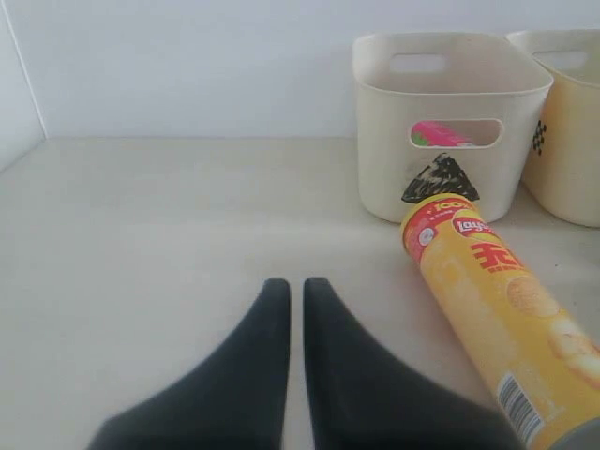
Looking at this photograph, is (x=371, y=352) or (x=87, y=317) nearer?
(x=371, y=352)

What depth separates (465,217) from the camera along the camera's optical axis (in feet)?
1.20

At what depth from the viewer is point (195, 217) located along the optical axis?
19.59 inches

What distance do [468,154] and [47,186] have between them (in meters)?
0.48

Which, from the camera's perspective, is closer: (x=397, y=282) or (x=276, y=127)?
(x=397, y=282)

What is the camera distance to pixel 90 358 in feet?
1.08

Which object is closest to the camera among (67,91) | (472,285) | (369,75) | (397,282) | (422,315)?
(472,285)

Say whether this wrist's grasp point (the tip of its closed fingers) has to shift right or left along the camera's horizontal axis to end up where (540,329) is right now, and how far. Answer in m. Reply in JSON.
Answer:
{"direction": "right", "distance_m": 0.139}

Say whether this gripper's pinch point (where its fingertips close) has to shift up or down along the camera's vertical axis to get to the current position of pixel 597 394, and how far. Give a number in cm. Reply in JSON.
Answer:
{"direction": "down", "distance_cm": 6.1}

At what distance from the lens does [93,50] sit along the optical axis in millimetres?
638

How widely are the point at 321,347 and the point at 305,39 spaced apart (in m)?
0.57

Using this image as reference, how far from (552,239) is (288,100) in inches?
14.81

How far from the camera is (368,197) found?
1.550ft

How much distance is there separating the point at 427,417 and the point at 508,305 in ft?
0.87

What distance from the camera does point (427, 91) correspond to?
612mm

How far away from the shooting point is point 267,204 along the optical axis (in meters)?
0.52

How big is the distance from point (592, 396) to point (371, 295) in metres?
0.18

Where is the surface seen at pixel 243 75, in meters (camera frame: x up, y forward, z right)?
(0.178, 0.639, -0.076)

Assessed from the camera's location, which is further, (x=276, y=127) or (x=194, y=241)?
(x=276, y=127)

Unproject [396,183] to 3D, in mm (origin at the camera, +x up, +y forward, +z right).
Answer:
(20, 439, 93)

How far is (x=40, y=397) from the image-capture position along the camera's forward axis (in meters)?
0.30

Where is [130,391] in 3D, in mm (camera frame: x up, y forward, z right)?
(-123, 306, -110)

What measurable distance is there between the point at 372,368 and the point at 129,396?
27.7cm

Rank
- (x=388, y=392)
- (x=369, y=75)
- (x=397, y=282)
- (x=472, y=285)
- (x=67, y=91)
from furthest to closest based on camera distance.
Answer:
(x=67, y=91), (x=369, y=75), (x=397, y=282), (x=472, y=285), (x=388, y=392)

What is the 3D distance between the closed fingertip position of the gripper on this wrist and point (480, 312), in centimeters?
21.9

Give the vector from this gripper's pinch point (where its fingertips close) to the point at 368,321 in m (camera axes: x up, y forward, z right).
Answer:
(-0.058, 0.237, 0.053)

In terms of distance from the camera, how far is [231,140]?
2.278 feet
